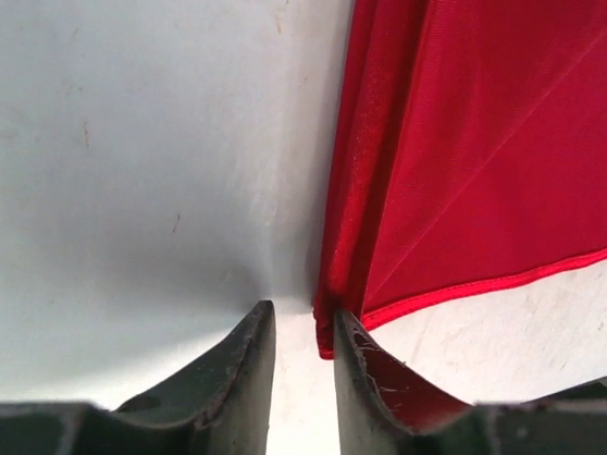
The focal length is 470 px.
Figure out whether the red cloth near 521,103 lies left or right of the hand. My answer: right.
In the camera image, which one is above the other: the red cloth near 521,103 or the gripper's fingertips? In the camera image, the red cloth near 521,103 is above the gripper's fingertips.
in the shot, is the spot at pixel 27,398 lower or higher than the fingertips In the shot, the spot at pixel 27,398 appears lower than the fingertips.
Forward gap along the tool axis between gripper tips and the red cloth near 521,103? Still 6.8 centimeters.
